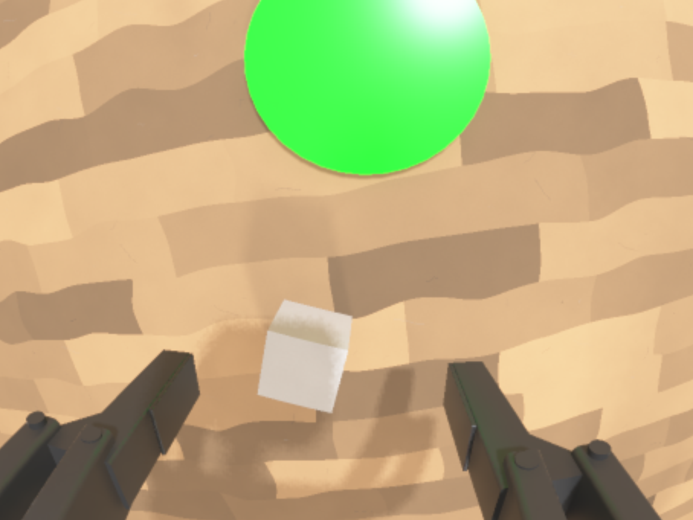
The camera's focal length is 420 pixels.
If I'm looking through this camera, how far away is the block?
5.4 inches
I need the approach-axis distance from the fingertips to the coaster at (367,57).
2.2 inches
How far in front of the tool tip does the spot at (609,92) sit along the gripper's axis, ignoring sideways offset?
2.3 inches
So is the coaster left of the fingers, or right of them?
Right
